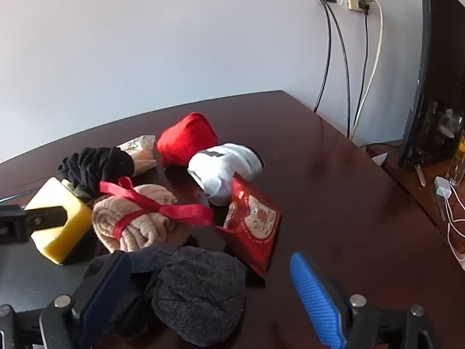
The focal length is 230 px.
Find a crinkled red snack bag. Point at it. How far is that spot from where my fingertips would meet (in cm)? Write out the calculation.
Where the fingertips would meet: at (211, 254), depth ≈ 12.9 cm
Crinkled red snack bag: at (249, 230), depth ≈ 16.6 cm
Forward = object depth − fingertip depth = 16.6 − 12.9 = 3.7 cm
Right of the fingertips ≈ 2.7 cm
Down from the fingertips ≈ -0.7 cm
Distance = √(forward² + right² + down²) = √(3.7² + 2.7² + (-0.7)²) = 4.6 cm
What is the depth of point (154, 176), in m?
0.296
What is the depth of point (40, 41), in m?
0.330
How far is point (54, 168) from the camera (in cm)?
36.8
